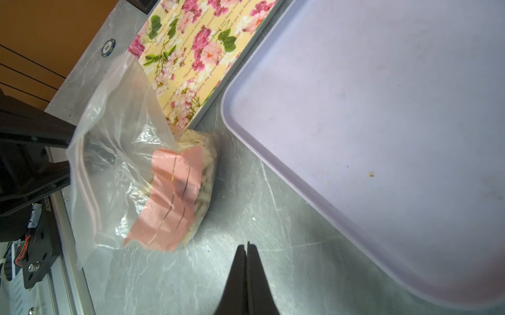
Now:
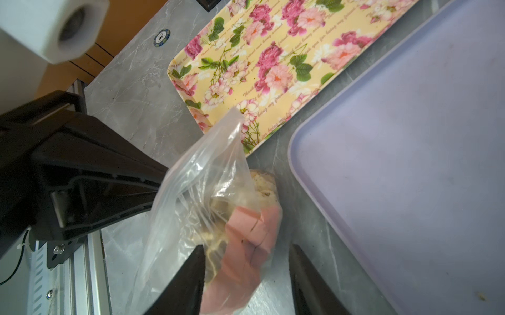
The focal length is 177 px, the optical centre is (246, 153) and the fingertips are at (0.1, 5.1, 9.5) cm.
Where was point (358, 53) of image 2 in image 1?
[265, 15]
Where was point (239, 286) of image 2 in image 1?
[171, 213]
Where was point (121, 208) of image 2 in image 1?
[56, 176]
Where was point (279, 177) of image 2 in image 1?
[221, 136]
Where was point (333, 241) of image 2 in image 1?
[267, 173]
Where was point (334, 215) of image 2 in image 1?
[264, 151]
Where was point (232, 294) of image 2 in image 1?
[166, 221]
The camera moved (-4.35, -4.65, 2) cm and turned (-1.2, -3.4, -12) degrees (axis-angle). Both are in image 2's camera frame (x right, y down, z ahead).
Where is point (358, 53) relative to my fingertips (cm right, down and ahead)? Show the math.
In image 1: (265, 15)
Lens distortion: small
Corrected for the turn = (265, 15) rotated by (1.2, 3.4, 12) degrees = (306, 15)
Parallax in x = 306 - 358 = -52 px
Pixels from centre = 306 - 246 = 60 px
Depth = (focal length × move right - pixels from centre × move ahead) / parallax = (177 × (-4.35) - 60 × 2) / (-52) = (-769.95 - 120) / (-52) = -889.95 / (-52) = 17.1 cm
Right of the camera ≈ 10.8 cm
Down from the camera ≈ -9.1 cm
From the fingertips = (right, down, depth) - fingertips = (10.8, -9.1, 17.1) - (0.1, 5.1, 9.5) = (10.7, -14.2, 7.6) cm
Would the fingertips close on that exact spot? no
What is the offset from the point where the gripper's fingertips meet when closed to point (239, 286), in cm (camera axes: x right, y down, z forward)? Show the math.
In image 1: (171, 213)
Lens distortion: small
Corrected for the turn = (171, 213) rotated by (1.2, 3.4, 12) degrees = (173, 192)
Parallax in y = 192 - 286 = -94 px
Pixels from centre = 192 - 153 = 39 px
Depth = (focal length × move down - pixels from centre × move ahead) / parallax = (177 × (-4.65) - 39 × 2) / (-94) = (-823.05 - 78) / (-94) = -901.05 / (-94) = 9.6 cm
Right of the camera ≈ -0.4 cm
Down from the camera ≈ 6.7 cm
From the fingertips = (right, down, depth) - fingertips = (-0.4, 6.7, 9.6) - (0.1, 5.1, 9.5) = (-0.5, 1.6, 0.1) cm
Would the fingertips close on that exact spot? maybe
